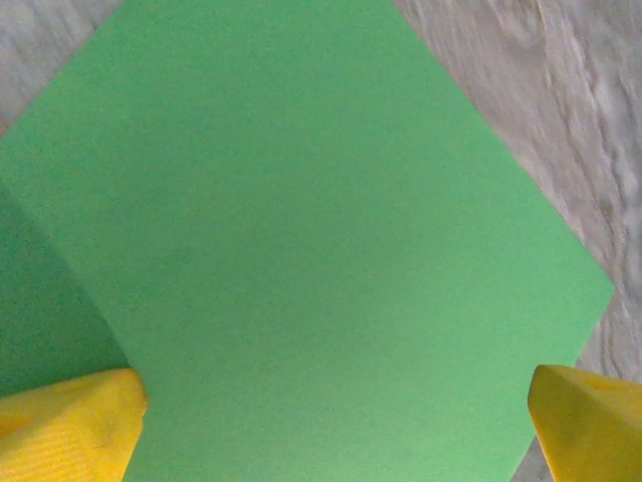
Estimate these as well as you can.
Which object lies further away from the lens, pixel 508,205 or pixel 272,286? pixel 508,205
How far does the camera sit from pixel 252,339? 102 millimetres
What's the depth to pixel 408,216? 116 millimetres
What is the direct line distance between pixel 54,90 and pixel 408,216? 91 millimetres
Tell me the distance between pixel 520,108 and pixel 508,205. 33 millimetres
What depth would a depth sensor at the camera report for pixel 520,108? 134 millimetres
